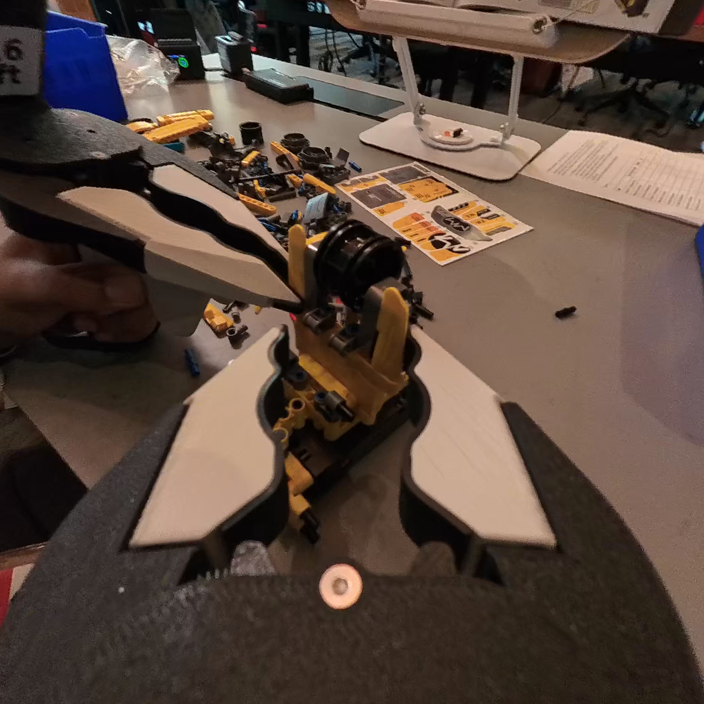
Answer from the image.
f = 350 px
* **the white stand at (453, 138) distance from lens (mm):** 501
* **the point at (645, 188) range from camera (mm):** 439
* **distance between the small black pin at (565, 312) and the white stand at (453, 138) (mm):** 345
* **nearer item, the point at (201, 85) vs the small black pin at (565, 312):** small black pin at (565, 312)
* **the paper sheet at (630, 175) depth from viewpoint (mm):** 464
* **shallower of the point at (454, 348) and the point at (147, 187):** point at (147, 187)
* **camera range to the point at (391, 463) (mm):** 196
